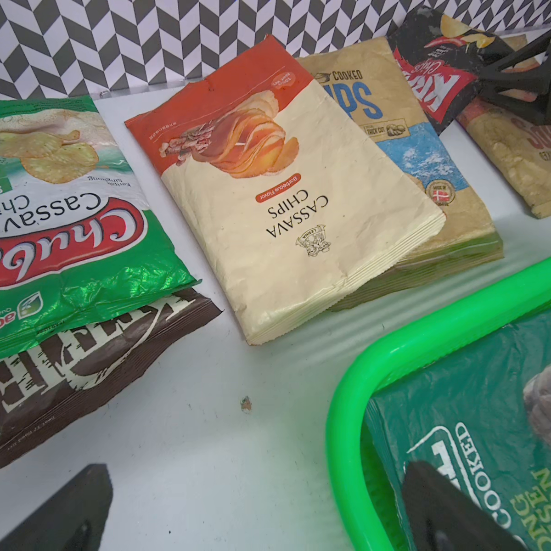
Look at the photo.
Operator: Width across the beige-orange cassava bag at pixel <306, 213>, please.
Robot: 19.2 centimeters
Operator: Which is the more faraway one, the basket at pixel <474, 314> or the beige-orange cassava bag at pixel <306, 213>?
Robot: the beige-orange cassava bag
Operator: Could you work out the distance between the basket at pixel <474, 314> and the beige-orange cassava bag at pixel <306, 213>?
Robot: 15.6 centimeters
